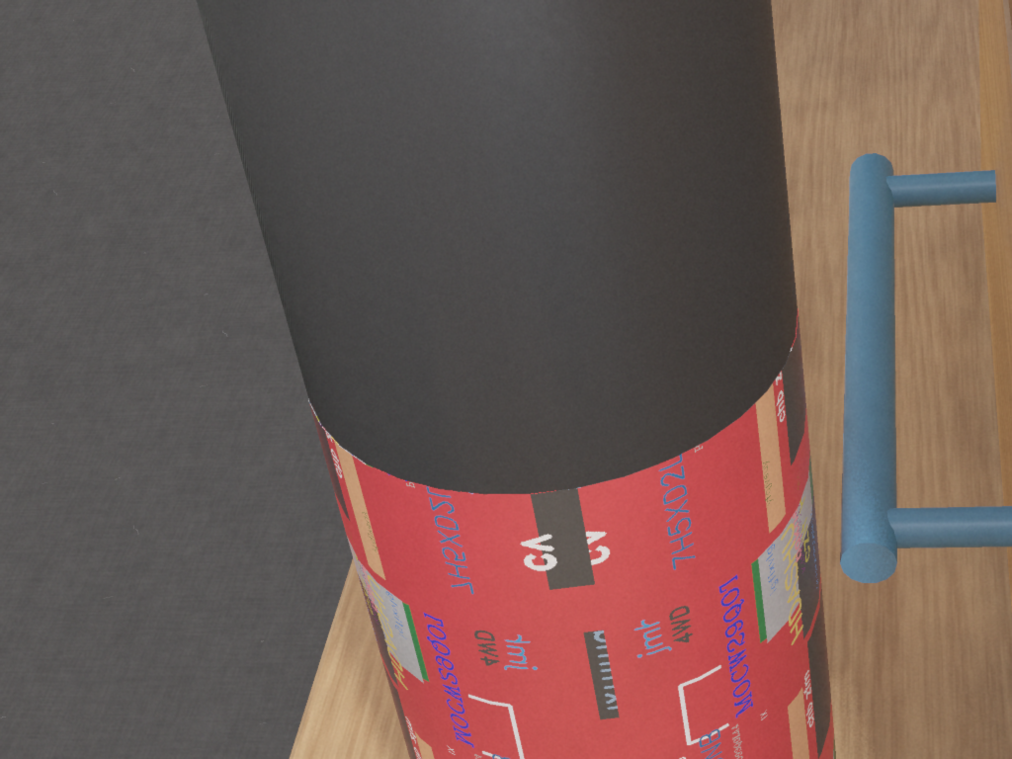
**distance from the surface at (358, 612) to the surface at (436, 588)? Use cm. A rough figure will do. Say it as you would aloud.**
twenty centimetres

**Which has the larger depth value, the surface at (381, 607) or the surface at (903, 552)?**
the surface at (903, 552)

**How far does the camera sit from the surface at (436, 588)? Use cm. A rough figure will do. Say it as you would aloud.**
thirty-three centimetres

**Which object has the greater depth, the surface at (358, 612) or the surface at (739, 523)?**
the surface at (358, 612)

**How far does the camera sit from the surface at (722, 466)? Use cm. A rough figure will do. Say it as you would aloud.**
thirty-one centimetres

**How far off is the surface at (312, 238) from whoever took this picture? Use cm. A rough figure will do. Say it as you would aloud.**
twenty-nine centimetres

